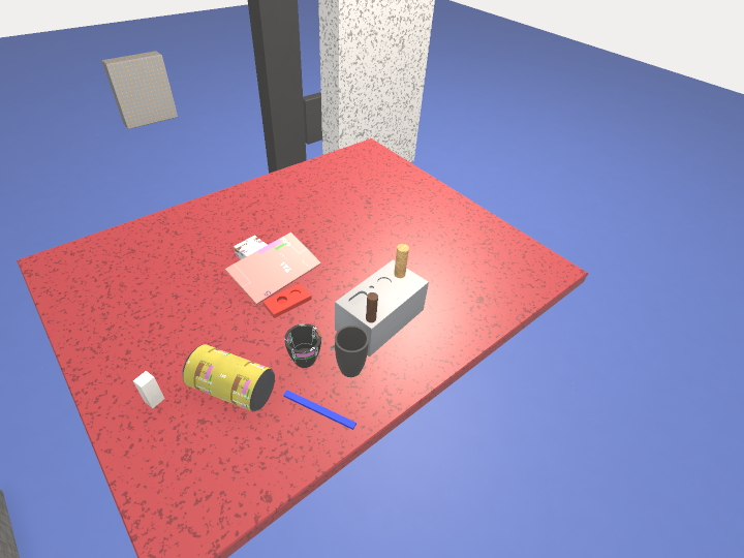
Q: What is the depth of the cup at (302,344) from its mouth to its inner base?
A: 4.8 centimetres
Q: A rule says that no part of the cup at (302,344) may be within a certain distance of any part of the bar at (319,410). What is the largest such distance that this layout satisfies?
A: 4.4 centimetres
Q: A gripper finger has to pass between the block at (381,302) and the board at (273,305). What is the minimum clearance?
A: 8.4 centimetres
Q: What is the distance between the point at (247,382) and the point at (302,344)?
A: 13.2 centimetres
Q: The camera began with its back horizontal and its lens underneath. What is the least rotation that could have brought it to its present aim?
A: 46 degrees
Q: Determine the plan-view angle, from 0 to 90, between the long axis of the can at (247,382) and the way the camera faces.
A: 72 degrees
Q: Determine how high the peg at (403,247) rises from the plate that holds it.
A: 6.2 centimetres
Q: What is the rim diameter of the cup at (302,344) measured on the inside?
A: 4.9 centimetres
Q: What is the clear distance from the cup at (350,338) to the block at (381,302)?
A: 1.2 centimetres
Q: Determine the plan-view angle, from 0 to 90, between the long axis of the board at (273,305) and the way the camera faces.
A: 48 degrees
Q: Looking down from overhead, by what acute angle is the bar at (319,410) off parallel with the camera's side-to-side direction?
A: 26 degrees
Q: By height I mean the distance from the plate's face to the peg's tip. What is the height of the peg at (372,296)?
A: 5.2 centimetres
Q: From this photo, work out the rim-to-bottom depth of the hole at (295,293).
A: 0.4 centimetres
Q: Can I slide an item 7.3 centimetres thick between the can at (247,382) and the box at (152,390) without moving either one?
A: nope
